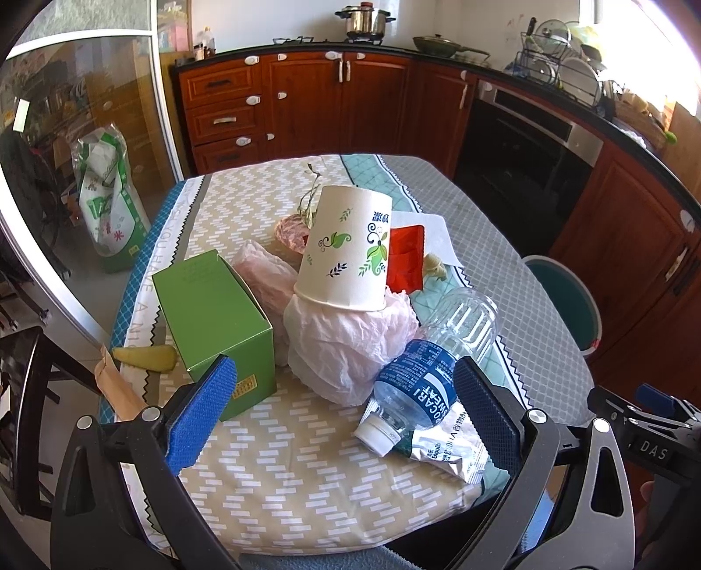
Report the depth value at the bottle @ x=420, y=386.
About 0.170 meters

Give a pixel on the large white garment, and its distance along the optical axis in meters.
Large white garment not visible

Give the pixel coordinates of a paper cup.
x=345, y=245

Which is nearer to us in this shot, the point at x=243, y=276 or the crumpled bag @ x=345, y=346?
The crumpled bag @ x=345, y=346

